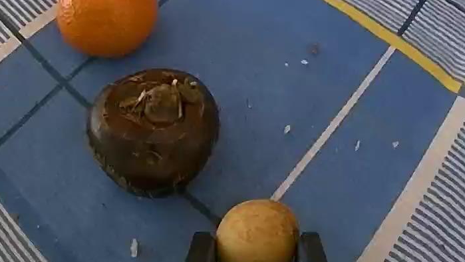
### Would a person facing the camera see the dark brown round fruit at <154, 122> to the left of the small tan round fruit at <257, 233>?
No.

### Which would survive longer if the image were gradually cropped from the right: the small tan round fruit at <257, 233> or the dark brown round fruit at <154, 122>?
The dark brown round fruit.

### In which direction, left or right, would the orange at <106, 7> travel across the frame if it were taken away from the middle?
Left.

